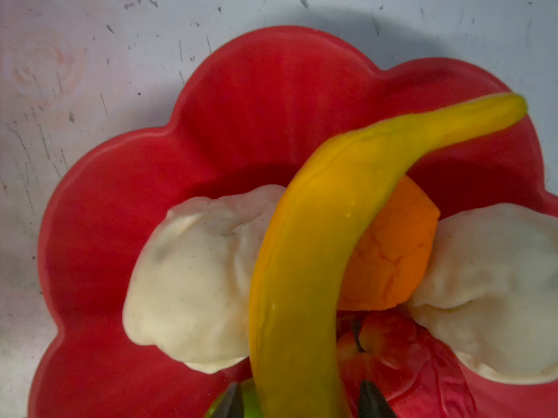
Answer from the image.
Question: From the camera's point of view, which is nearer: point (467, 165) or the yellow banana at (307, 256)? Answer in a sentence.
Answer: In this photo, of point (467, 165) and the yellow banana at (307, 256), the one closer to the camera is the yellow banana at (307, 256).

Question: What's nearer the camera in this picture, the red flower-shaped plate at (259, 104) or the red fruit at (410, 373)? Answer in a sentence.
Answer: In this photo, of the red flower-shaped plate at (259, 104) and the red fruit at (410, 373), the one closer to the camera is the red fruit.

Question: In this photo, does point (496, 227) lie less than 20 centimeters from the point the shot was taken from? Yes or no?
Answer: yes

Question: What's the range from the camera to point (132, 106)? Answer in a sentence.
Answer: Point (132, 106) sits 16.7 centimeters from the camera.

Question: Could you figure out which of point (529, 323) and point (25, 12) is farther away? Answer in a sentence.
Answer: Between point (529, 323) and point (25, 12), the object deeper in the scene is point (25, 12).

